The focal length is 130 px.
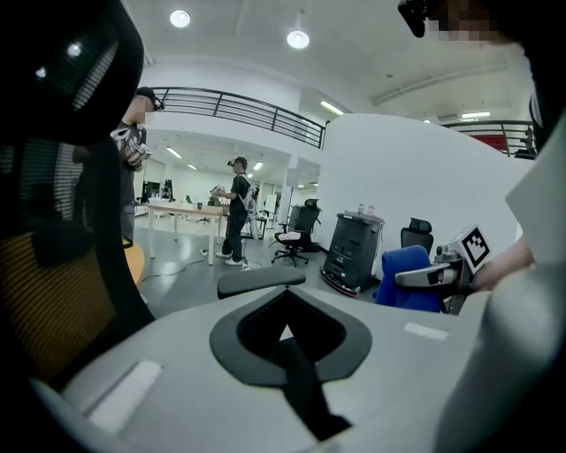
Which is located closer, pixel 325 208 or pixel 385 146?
pixel 385 146

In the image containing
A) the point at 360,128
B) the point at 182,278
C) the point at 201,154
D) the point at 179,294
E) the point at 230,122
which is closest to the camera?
the point at 179,294

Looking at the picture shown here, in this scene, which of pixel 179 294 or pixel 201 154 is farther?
pixel 201 154

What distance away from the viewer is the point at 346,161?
2691mm

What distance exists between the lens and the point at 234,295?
0.838ft

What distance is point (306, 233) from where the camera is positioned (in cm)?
214.1

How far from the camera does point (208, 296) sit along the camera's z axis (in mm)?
1136

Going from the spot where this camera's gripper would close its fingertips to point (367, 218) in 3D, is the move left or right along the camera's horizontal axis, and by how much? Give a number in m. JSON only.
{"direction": "right", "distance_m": 0.973}

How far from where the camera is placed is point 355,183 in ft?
7.97

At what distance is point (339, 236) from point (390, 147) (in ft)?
5.90

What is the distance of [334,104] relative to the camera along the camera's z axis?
152.22 inches

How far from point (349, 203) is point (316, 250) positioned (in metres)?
1.32

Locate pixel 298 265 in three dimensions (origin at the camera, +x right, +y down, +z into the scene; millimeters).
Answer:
(232, 736, 2224)

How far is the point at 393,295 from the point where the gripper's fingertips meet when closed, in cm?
21.6

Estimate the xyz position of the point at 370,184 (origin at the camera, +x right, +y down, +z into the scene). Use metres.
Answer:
(1.543, -0.694, 2.110)

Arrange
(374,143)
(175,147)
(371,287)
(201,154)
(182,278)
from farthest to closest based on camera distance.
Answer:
(201,154) > (175,147) > (374,143) > (371,287) > (182,278)

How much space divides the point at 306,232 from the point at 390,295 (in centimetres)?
197.2

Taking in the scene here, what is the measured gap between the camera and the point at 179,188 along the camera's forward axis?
214.61 inches

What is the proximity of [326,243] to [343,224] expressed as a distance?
141.0 centimetres

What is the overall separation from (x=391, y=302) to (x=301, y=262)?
2.27 metres

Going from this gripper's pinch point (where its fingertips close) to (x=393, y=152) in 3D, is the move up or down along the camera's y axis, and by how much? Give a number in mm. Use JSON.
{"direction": "up", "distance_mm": 1211}

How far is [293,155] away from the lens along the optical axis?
3265mm

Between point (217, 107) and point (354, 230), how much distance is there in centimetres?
393.6

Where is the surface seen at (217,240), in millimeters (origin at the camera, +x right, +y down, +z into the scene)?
(-1417, 359, 2602)

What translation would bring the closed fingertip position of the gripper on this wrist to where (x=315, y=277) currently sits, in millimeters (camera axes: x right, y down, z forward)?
(447, 764, 1789)

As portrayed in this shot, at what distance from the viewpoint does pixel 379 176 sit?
1.95 meters

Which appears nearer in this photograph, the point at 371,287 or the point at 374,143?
the point at 371,287
